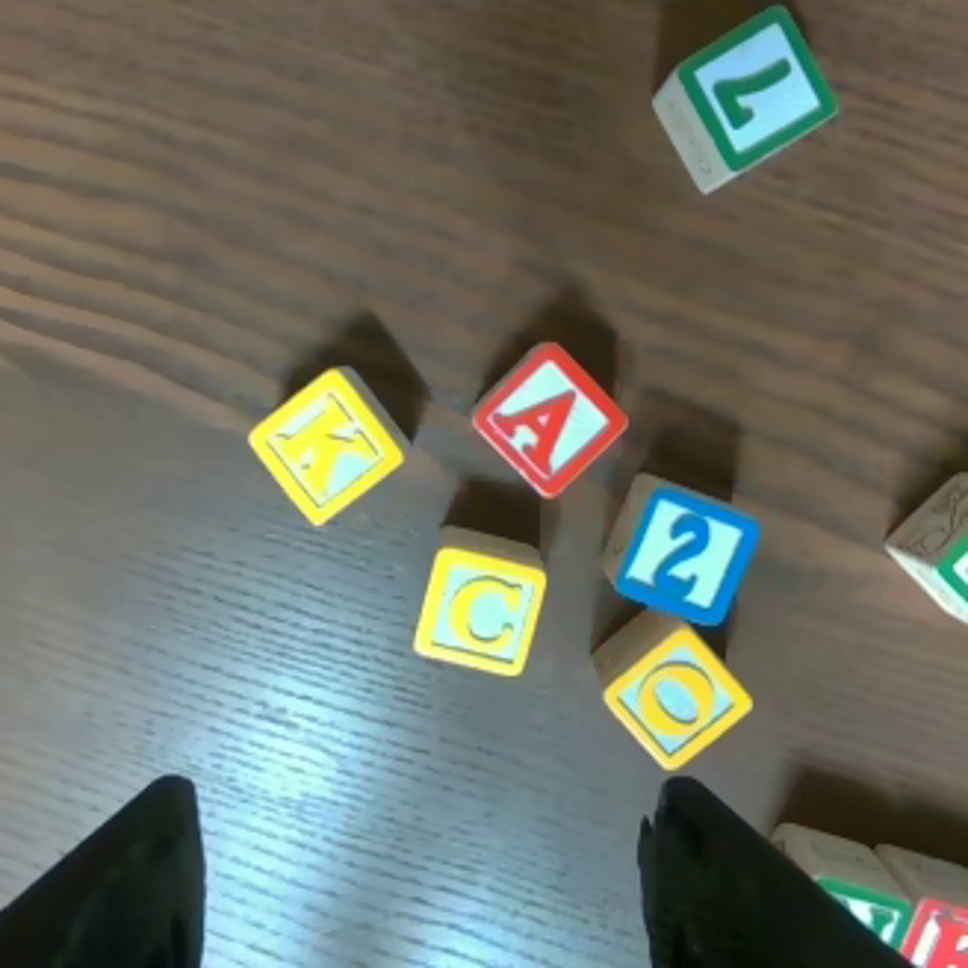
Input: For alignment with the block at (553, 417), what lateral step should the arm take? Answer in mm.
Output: right: 36 mm
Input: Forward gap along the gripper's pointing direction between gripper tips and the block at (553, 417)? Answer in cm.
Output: 15.6 cm
